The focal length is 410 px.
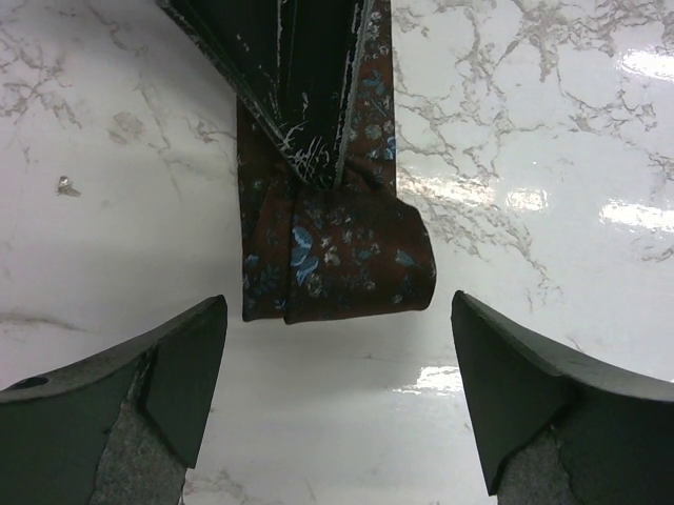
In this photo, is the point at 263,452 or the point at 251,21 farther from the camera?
the point at 263,452

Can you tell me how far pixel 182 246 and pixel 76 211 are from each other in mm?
43

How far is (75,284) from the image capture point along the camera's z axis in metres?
0.161

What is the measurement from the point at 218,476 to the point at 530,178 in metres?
0.182

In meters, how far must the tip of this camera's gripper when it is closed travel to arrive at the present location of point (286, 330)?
0.032

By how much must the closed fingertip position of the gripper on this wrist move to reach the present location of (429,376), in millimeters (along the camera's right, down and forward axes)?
(38, 34, 28)

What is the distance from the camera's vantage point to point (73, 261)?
16.0cm

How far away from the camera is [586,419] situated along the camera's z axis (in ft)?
0.225

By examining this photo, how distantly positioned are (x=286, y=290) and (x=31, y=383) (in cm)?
7.3

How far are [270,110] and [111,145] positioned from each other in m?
0.070

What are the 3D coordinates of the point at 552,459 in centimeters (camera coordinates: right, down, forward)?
(4.0, 4.0, 7.9)

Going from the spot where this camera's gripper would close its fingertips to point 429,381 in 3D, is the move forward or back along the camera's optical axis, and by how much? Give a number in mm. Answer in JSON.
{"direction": "forward", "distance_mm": 28}

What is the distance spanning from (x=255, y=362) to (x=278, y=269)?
5.3cm

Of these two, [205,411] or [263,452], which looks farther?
[263,452]

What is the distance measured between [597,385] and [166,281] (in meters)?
0.148

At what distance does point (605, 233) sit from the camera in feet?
0.604

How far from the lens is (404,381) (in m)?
0.176

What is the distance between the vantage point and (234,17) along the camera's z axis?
0.123m

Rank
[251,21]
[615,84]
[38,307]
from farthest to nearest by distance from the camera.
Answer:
[615,84] > [38,307] > [251,21]

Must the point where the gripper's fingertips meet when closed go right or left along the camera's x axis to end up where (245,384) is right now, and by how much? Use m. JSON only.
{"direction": "left", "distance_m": 0.038}

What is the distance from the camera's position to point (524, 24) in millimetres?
178

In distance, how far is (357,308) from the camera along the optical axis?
138 millimetres

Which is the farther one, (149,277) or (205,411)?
(149,277)

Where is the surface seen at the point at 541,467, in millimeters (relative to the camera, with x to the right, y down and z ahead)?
(41, 44, 84)

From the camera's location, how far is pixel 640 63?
18.4cm

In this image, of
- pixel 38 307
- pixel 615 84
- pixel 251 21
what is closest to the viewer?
pixel 251 21

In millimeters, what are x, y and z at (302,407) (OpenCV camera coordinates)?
(-17, 64, 171)
